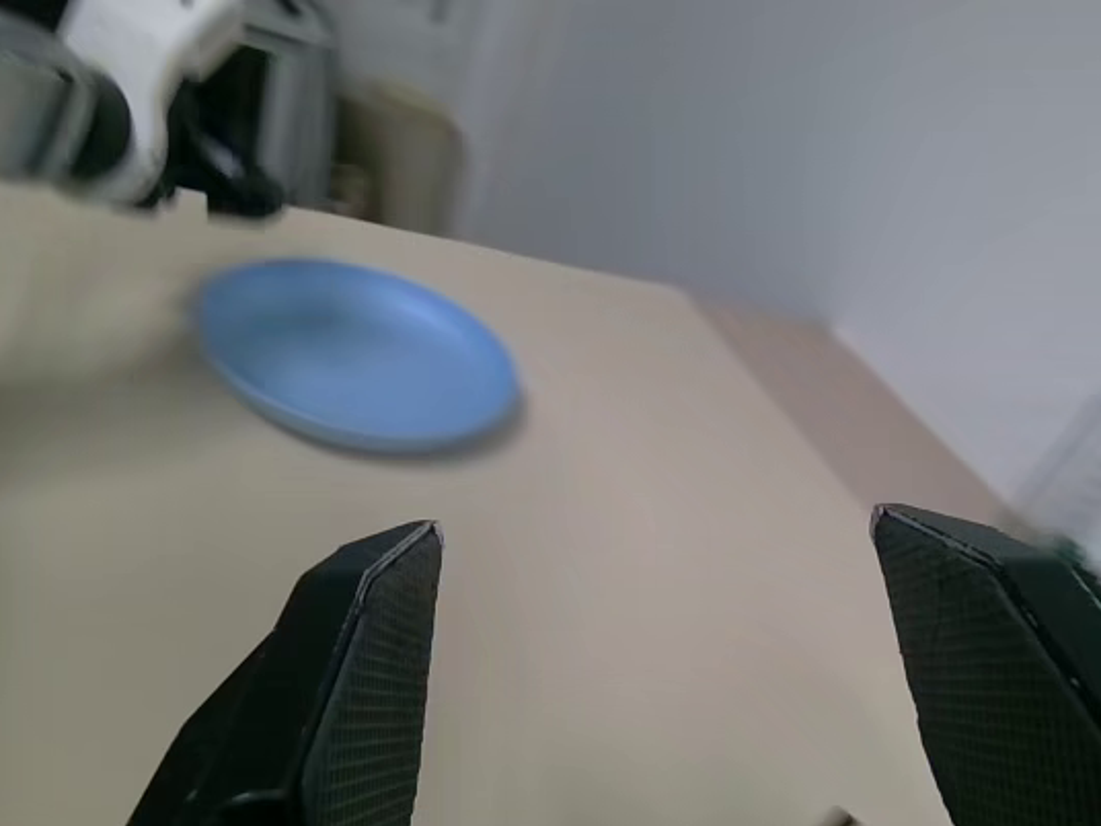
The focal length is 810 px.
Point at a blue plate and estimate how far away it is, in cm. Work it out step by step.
Location: (376, 370)
Edges: (199, 321), (518, 394)
Size in the image = √((518 - 199)² + (394 - 321)²) = 327 px
True size ≈ 18.7 cm
Depth = focal length × true size / size in the image = 810 × 18.7 / 327 = 46.3 cm
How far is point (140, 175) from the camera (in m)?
0.345
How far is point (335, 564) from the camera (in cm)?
8.0
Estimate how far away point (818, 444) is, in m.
0.669
